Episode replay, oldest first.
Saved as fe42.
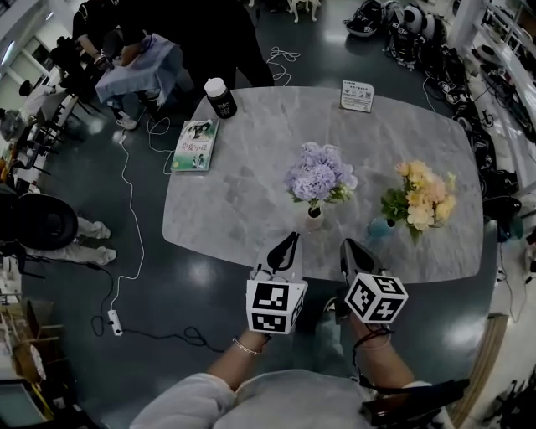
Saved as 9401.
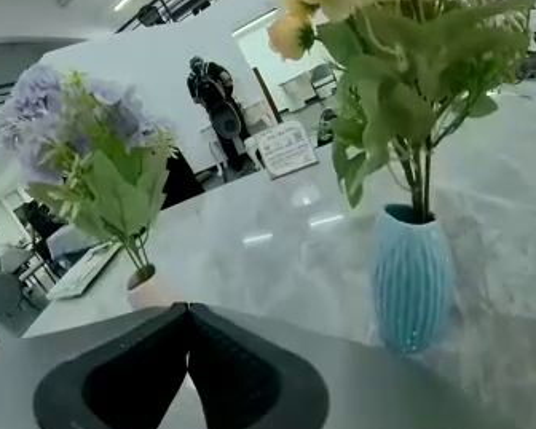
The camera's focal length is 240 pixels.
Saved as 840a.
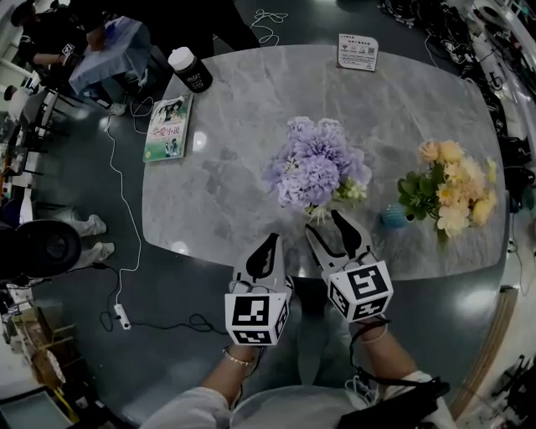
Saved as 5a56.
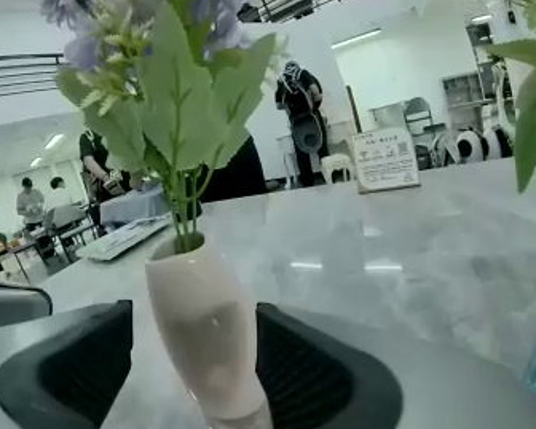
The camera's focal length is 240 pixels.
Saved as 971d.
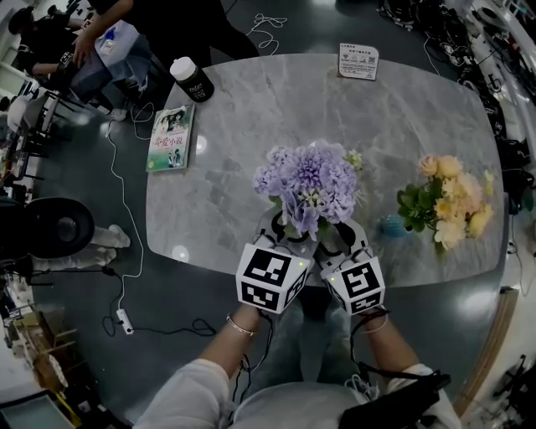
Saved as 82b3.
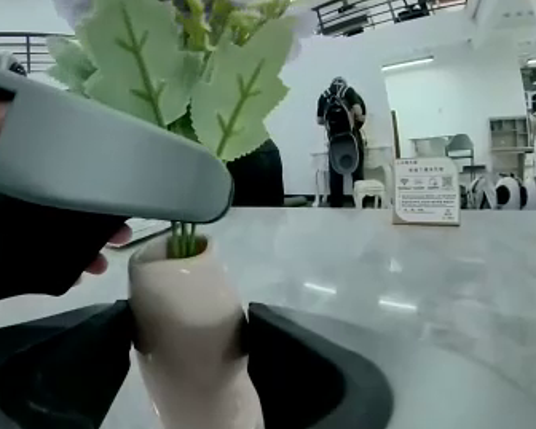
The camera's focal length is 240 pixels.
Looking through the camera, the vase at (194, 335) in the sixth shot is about 0.3 feet away.
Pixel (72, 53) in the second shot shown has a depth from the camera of 8.6 feet.
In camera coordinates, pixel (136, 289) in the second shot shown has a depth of 0.6 feet.
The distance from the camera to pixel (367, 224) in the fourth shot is 1.2 feet.
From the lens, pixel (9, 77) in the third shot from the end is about 6.6 feet away.
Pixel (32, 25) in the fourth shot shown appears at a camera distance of 6.8 feet.
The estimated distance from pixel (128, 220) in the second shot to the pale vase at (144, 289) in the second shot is 0.2 feet.
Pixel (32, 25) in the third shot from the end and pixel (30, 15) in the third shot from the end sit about 0.8 feet from each other.
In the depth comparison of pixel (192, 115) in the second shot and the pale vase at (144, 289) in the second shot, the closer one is the pale vase at (144, 289) in the second shot.
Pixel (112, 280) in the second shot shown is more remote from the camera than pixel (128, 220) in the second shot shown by 1.0 feet.
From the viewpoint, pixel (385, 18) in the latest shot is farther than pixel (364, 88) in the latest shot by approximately 1.8 feet.
